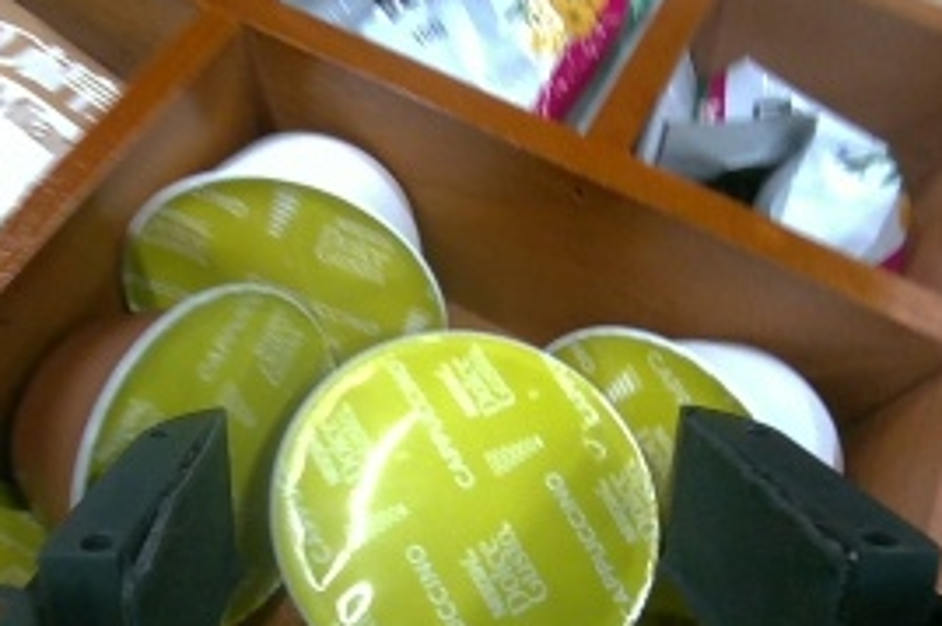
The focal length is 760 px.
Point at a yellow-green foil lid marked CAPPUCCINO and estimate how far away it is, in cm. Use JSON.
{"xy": [463, 505], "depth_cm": 10.3}
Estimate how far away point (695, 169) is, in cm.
11.7
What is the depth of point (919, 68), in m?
0.136
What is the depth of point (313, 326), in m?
0.118
